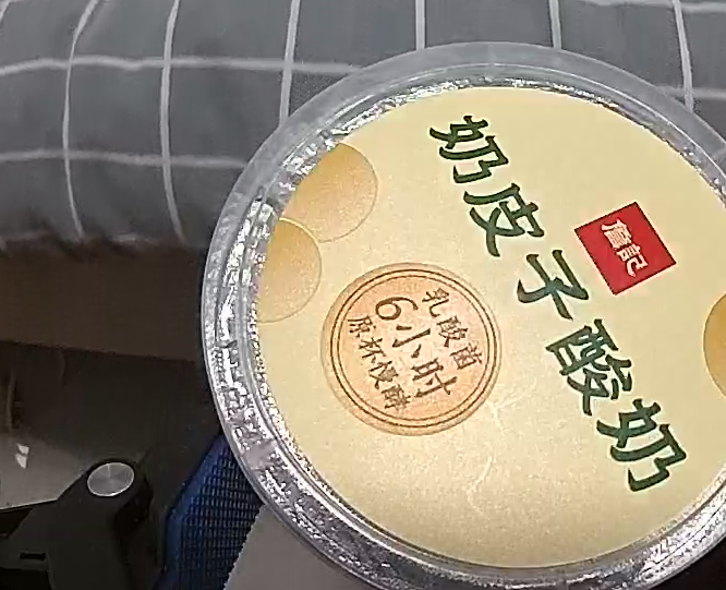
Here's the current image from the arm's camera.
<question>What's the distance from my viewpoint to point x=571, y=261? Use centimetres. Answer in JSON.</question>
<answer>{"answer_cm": 8.9}</answer>
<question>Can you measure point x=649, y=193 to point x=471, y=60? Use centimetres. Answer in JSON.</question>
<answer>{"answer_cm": 3.6}</answer>
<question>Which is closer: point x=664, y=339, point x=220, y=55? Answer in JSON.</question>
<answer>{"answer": "point x=664, y=339"}</answer>
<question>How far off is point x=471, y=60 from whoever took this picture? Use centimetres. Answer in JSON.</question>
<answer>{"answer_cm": 10.2}</answer>
